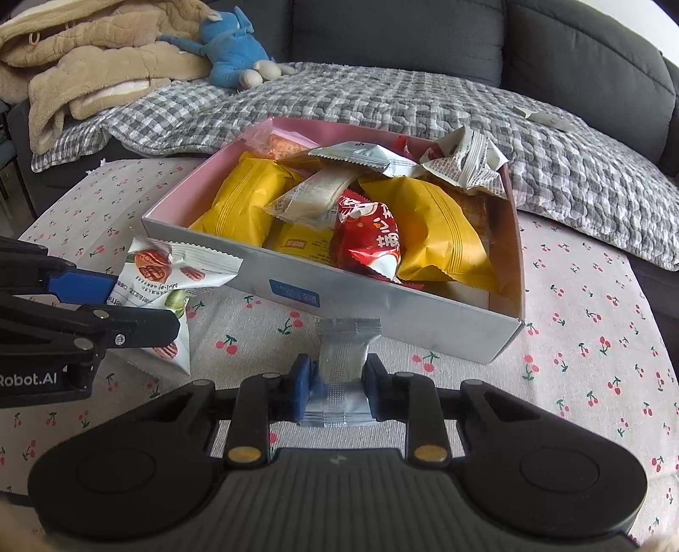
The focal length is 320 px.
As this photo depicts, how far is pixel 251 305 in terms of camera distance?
0.20m

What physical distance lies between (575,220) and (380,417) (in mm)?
314

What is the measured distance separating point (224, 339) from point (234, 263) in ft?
0.15

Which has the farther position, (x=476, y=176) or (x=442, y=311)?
(x=476, y=176)

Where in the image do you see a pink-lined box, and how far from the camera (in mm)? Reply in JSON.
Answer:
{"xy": [382, 306], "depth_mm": 163}

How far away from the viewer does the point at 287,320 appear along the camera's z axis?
0.19m

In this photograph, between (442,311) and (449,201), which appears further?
(449,201)

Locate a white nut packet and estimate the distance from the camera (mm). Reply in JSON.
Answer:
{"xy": [170, 272], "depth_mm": 147}

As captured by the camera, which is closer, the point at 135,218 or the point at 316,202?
the point at 316,202

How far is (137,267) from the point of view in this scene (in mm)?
143

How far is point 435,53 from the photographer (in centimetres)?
57.2

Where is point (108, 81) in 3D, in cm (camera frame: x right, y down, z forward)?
(-48.1, -43.6, 42.1)

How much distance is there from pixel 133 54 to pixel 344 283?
2.609 feet

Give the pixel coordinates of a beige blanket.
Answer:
(98, 64)

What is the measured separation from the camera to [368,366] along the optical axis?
0.12 meters

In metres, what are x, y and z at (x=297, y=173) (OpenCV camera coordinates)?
(-0.032, -0.092, 0.241)

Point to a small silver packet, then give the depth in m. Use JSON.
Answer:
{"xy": [346, 353], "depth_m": 0.132}

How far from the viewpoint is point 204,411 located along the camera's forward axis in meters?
0.07

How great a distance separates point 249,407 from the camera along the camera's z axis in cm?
7.5

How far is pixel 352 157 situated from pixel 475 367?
15.3 cm

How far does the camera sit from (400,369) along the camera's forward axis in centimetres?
16.7
